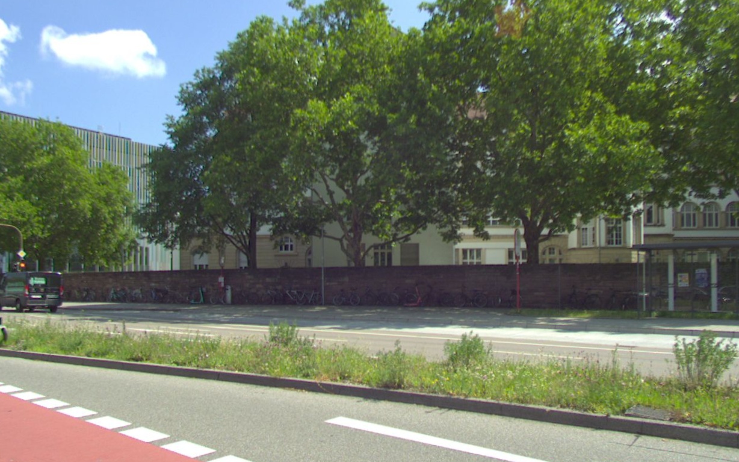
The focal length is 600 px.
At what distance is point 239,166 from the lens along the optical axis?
105 ft

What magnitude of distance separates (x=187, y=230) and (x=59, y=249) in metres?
27.1

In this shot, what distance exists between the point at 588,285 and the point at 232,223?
20.3m

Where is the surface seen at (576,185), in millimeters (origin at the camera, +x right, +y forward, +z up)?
(8544, 25443, 1816)

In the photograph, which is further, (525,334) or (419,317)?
(419,317)

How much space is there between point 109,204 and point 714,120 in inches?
1804

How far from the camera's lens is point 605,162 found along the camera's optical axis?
23380mm

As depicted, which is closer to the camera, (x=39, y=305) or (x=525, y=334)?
(x=525, y=334)

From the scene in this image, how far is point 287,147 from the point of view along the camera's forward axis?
89.7 ft

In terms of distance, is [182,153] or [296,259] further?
[296,259]

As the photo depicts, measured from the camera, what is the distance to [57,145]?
5268 cm

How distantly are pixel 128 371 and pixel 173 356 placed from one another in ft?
3.19

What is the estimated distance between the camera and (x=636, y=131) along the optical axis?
23012 millimetres

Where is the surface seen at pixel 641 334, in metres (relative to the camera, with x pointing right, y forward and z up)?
(8.03, 17.99, -3.00)

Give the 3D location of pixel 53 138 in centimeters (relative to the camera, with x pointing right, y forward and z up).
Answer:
(-2811, 5268, 793)

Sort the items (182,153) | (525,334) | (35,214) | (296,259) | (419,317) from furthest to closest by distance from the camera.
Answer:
(296,259) > (35,214) > (182,153) > (419,317) > (525,334)

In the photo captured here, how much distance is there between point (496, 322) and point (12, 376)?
53.0 feet

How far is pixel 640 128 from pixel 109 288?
123 feet

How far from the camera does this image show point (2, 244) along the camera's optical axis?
170 ft

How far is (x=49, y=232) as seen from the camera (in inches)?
2212

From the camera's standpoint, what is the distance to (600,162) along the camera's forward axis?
23143 mm

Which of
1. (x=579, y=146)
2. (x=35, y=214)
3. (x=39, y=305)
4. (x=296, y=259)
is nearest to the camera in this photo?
(x=579, y=146)

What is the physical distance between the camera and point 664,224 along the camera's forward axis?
59540 mm
